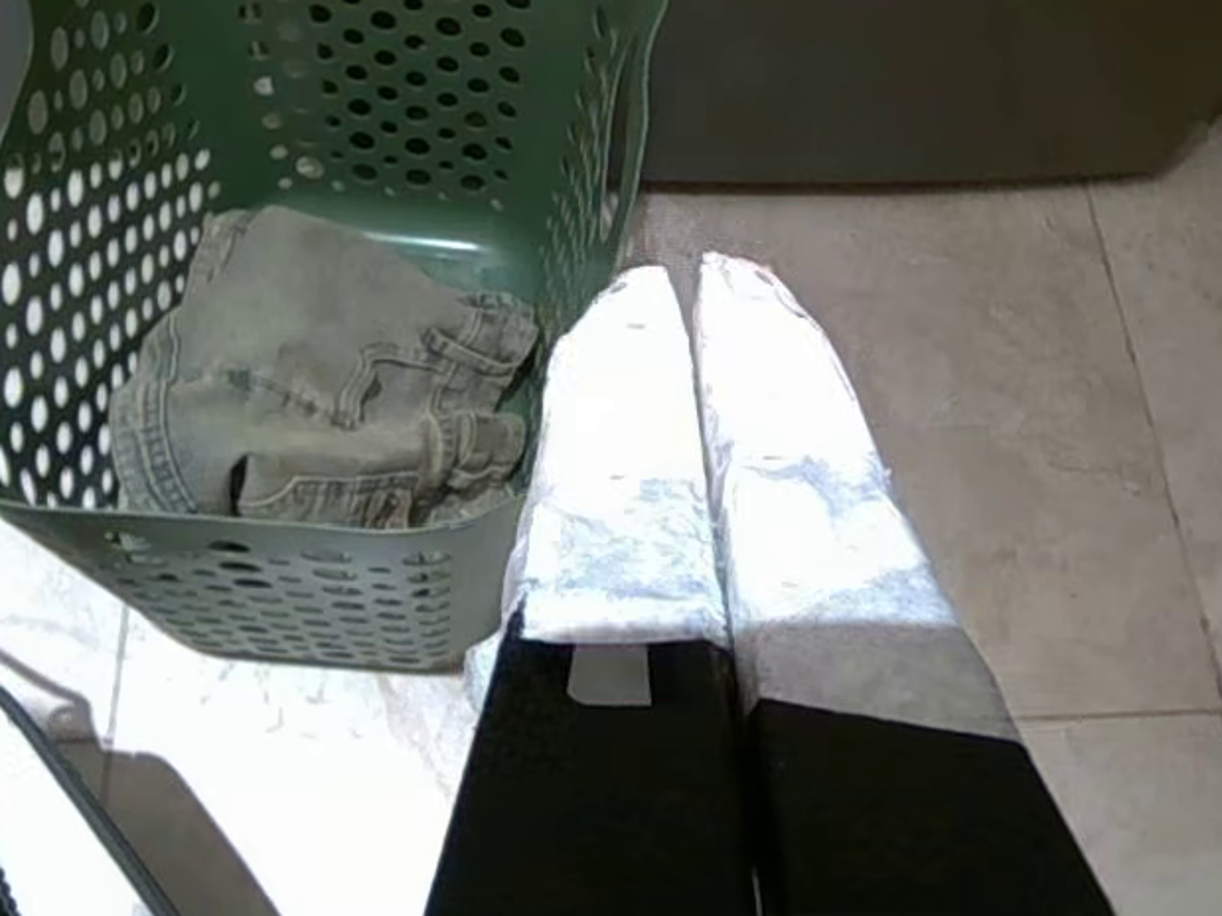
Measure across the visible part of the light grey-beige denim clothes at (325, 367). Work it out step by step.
Actual size ≈ 23.0 cm
Endpoints: (139, 354), (522, 382)
Size in pixels = √((522 - 139)² + (382 - 354)²) = 384 px
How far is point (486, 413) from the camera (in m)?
0.77
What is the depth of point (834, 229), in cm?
91.3
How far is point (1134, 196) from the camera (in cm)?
94.5
